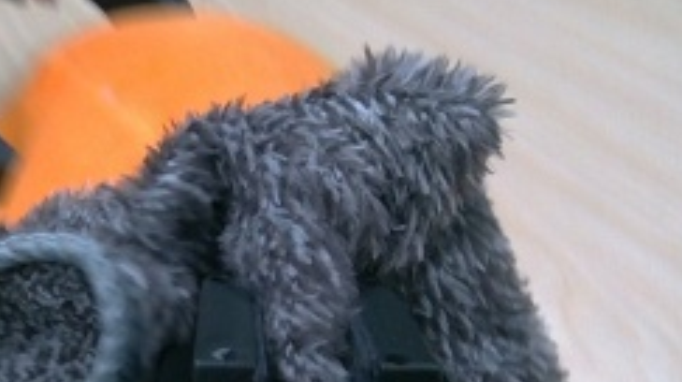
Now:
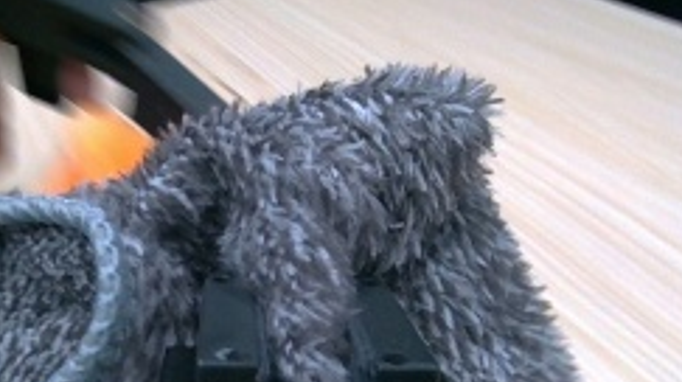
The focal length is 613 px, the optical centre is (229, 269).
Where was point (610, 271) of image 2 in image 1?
[599, 121]
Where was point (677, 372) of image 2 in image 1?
[672, 215]
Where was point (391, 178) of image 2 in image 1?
moved
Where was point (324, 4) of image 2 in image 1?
out of view
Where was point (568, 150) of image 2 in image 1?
[555, 4]
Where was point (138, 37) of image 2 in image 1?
moved
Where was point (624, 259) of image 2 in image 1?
[615, 108]
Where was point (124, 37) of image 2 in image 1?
moved
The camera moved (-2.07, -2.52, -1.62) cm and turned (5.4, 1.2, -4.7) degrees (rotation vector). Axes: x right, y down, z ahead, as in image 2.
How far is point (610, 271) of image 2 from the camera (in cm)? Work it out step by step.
Same point in image 1: (599, 121)
Lens distortion: small
With the camera's turn undone = (599, 121) rotated by (-5.4, -1.2, 4.7) degrees = (584, 212)
Disparity in y = 212 - 271 = -59 px
Pixels from centre = 212 - 269 = -57 px
Depth = (focal length × move down - pixels from centre × move ahead) / disparity = (613 × (-2.52) - (-57) × (-1.62)) / (-59) = (-1544.76 - 92.34) / (-59) = -1637.1 / (-59) = 27.7 cm
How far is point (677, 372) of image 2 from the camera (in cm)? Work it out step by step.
Same point in image 1: (672, 215)
Lens distortion: small
With the camera's turn undone = (672, 215) rotated by (-5.4, -1.2, 4.7) degrees = (653, 309)
Disparity in y = 309 - 372 = -63 px
Pixels from centre = 309 - 269 = 40 px
Depth = (focal length × move down - pixels from centre × move ahead) / disparity = (613 × (-2.52) - 40 × (-1.62)) / (-63) = (-1544.76 - (-64.8)) / (-63) = -1479.96 / (-63) = 23.5 cm
